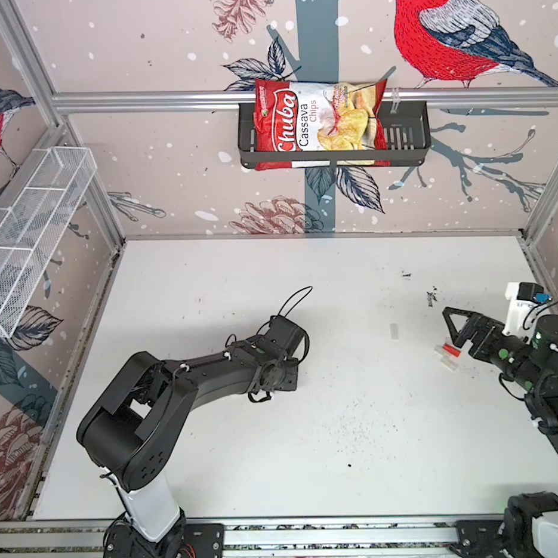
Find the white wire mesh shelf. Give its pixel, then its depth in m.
(15, 258), 0.770 m
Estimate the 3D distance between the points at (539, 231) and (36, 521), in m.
1.364
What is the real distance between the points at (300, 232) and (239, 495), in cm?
71.4
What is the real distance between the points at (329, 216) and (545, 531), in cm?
85.5
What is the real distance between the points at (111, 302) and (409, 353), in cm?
75.3
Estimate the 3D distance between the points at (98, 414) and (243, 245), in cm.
80.9
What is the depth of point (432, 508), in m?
0.798
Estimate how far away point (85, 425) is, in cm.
48.8
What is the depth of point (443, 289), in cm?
111.4
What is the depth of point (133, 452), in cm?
46.6
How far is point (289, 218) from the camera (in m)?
1.237
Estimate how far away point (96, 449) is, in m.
0.481
